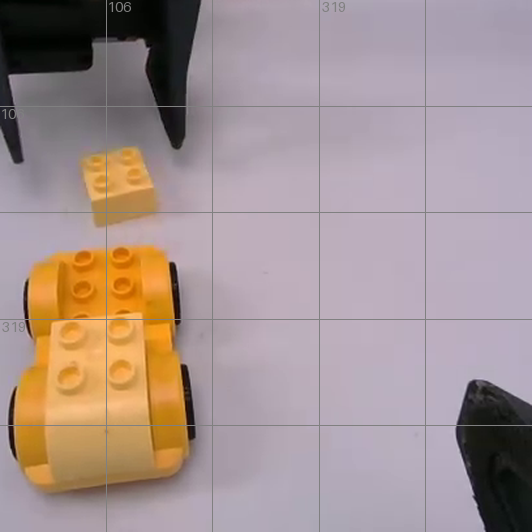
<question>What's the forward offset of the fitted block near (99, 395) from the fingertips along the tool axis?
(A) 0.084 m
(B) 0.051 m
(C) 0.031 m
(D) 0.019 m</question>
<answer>B</answer>
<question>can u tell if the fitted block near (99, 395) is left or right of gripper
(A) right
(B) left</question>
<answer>B</answer>
